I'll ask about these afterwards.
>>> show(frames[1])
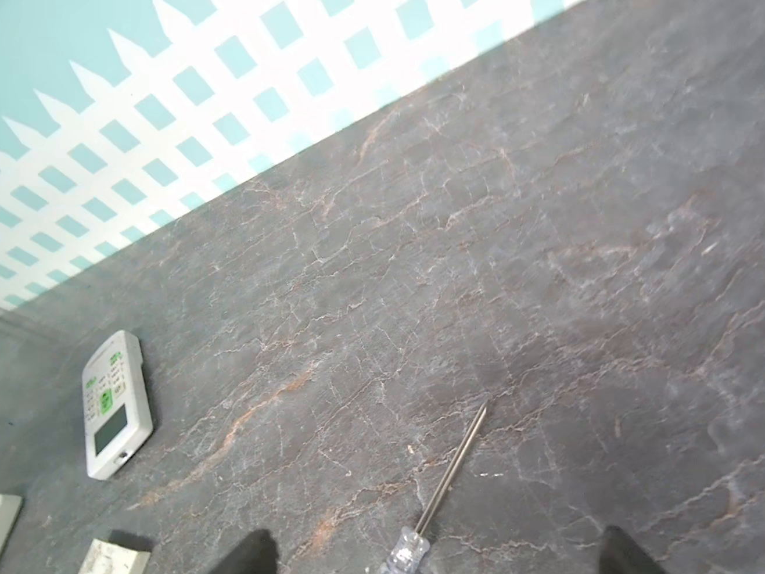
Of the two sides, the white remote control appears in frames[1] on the left.
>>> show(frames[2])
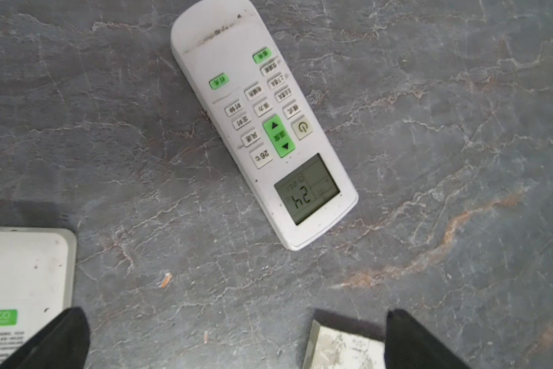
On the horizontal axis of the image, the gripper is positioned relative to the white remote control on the right.
